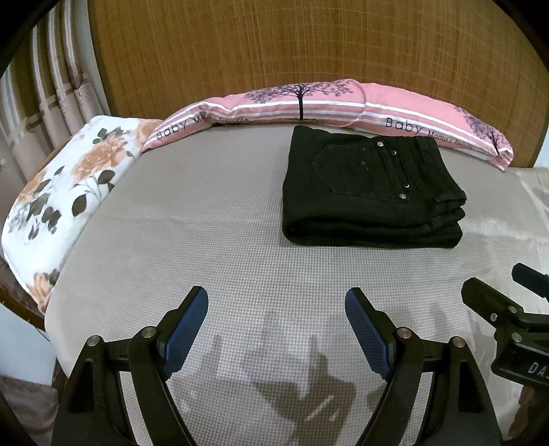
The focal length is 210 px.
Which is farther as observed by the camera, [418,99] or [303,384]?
[418,99]

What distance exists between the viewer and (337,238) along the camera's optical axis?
24.0cm

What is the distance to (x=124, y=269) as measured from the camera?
247 mm

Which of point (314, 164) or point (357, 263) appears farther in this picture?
point (314, 164)

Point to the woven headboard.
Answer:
[292,45]

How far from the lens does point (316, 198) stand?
0.833ft

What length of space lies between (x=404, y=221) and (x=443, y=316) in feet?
0.417

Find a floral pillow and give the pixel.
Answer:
(69, 185)

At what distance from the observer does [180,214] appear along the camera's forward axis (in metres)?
0.304

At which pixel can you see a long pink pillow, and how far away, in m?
(343,106), 0.381 m

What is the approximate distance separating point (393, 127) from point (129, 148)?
65.7cm

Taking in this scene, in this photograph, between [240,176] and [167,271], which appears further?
[240,176]

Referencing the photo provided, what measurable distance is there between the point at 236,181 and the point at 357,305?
0.290 metres

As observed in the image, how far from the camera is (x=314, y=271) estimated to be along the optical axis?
22.9 cm

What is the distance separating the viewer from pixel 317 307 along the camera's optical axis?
204 millimetres

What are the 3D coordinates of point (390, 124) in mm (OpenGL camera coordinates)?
(257, 240, -377)

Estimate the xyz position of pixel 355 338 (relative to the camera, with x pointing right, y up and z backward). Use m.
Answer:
(0.079, -0.105, -0.179)

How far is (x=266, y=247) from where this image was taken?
0.254 metres

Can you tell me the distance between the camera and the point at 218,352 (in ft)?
0.596

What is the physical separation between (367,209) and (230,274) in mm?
180
